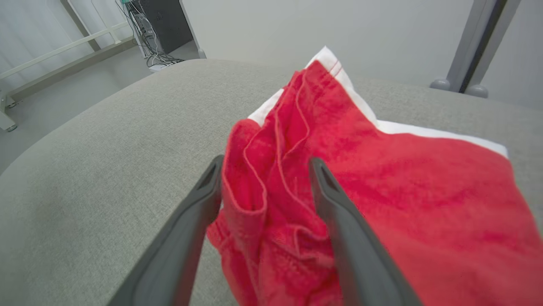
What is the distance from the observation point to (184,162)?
22.0 cm

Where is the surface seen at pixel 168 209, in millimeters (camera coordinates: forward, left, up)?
(182, 91, -53)

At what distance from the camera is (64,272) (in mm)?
160

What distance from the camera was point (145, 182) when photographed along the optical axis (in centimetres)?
21.1

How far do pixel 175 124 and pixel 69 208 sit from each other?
14.5 cm

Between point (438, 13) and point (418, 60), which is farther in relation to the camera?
point (418, 60)

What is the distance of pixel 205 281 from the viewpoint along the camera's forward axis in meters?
0.135

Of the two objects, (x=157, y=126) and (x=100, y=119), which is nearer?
(x=157, y=126)

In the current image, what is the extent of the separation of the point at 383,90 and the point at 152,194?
314mm

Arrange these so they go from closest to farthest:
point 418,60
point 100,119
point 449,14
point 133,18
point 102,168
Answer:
point 102,168
point 100,119
point 449,14
point 418,60
point 133,18

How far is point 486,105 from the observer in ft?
0.784

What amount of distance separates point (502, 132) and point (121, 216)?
1.241 feet

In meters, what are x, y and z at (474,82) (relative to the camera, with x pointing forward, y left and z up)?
(0.444, -0.453, 0.149)

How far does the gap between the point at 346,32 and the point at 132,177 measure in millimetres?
597

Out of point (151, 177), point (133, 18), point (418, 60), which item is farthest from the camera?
point (133, 18)

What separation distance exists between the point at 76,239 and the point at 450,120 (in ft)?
1.284

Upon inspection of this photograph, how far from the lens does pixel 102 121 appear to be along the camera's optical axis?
1.089 ft

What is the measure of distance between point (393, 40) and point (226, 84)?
1.398ft

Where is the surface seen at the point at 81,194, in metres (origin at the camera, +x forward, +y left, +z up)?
(0.216, 0.205, -0.049)

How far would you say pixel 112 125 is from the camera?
0.313m

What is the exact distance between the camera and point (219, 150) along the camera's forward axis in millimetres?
226

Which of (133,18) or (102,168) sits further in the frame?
(133,18)

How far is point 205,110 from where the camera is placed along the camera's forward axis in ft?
0.972
